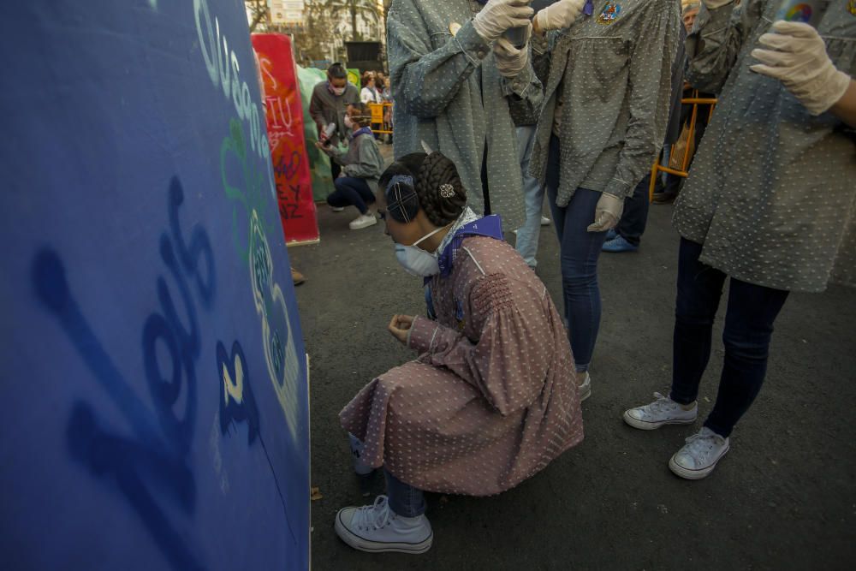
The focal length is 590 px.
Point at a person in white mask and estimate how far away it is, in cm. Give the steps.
Pixel: (458, 368)
Endpoints: (424, 550), (451, 163)
Span in the image = √((451 - 424)² + (550 - 163)²) = 388 px
Real span ≈ 91.2 cm
Depth = focal length × real span / span in the image = 590 × 91.2 / 388 = 138.7 cm
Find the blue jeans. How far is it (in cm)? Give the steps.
Pixel: (577, 262)
Endpoints: (555, 137), (587, 370)
Span in the image = √((587 - 555)² + (370 - 137)²) = 235 px
Real span ≈ 73.6 cm
Depth = focal length × real span / span in the image = 590 × 73.6 / 235 = 184.8 cm
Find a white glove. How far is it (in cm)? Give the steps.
Pixel: (801, 65)
Endpoints: (768, 32), (837, 101)
Span in the image = √((837 - 768)² + (101 - 32)²) = 98 px
Real span ≈ 19.2 cm
Depth = focal length × real span / span in the image = 590 × 19.2 / 98 = 115.6 cm
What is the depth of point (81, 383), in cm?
60.1
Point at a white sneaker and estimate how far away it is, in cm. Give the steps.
Pixel: (383, 529)
Endpoints: (335, 521), (433, 538)
Span in the image = √((433 - 335)² + (538 - 521)²) = 99 px
Real span ≈ 25.6 cm
Depth = focal length × real span / span in the image = 590 × 25.6 / 99 = 152.6 cm
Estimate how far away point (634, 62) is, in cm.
161.0
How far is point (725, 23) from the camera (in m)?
1.473
